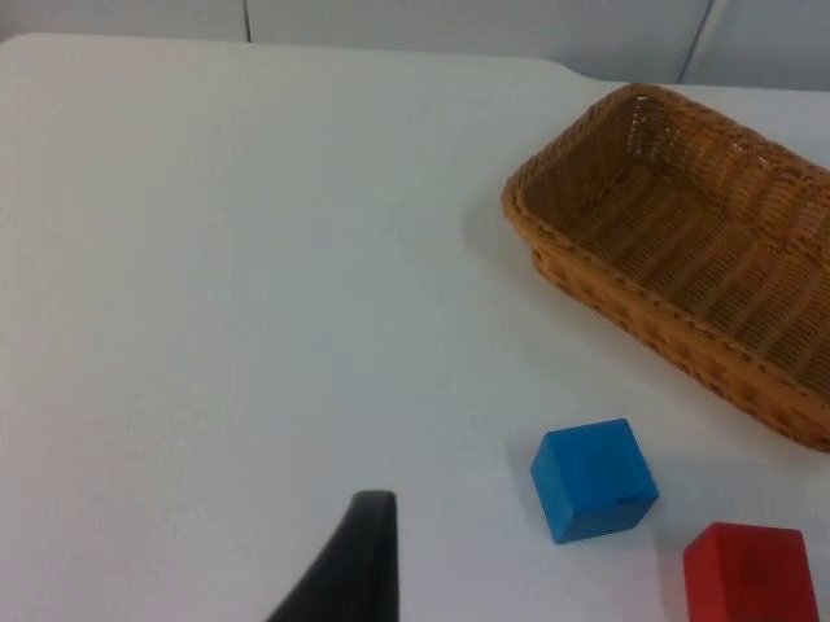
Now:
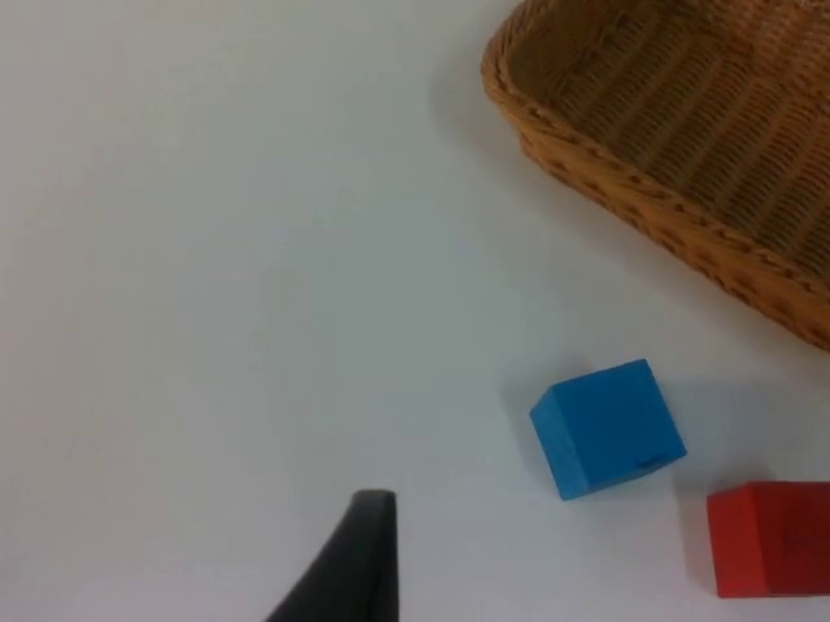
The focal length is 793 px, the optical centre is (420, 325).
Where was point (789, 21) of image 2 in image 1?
[755, 179]
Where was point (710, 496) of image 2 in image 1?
[685, 550]
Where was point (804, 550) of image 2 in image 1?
[761, 582]
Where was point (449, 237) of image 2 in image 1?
[470, 328]
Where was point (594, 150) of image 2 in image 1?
[589, 258]
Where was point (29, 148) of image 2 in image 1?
[145, 242]
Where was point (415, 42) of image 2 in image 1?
[453, 185]
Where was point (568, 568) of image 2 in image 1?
[558, 601]
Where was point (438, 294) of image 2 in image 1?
[459, 370]
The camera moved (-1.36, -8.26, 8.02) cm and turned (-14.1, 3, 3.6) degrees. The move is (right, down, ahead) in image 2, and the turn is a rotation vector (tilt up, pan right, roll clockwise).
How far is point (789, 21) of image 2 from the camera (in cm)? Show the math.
Same point in image 1: (755, 179)
Lens distortion: small
Corrected for the turn = (755, 179) rotated by (14.1, -3, -3.6) degrees = (716, -53)
Shift in y = -53 − 21 = -74 px
Pixels from centre = -53 − 325 = -378 px
Depth = (focal length × move down − pixels from centre × move ahead) / shift = (793 × (-8.26) − (-378) × 8.02) / (-74) = (-6550.18 − (-3031.56)) / (-74) = -3518.62 / (-74) = 47.5 cm
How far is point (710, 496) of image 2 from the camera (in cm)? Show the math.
Same point in image 1: (685, 550)
Lens distortion: small
Corrected for the turn = (685, 550) rotated by (14.1, -3, -3.6) degrees = (638, 333)
Shift in y = 333 − 496 = -163 px
Pixels from centre = 333 − 325 = 8 px
Depth = (focal length × move down − pixels from centre × move ahead) / shift = (793 × (-8.26) − 8 × 8.02) / (-163) = (-6550.18 − 64.16) / (-163) = -6614.34 / (-163) = 40.6 cm
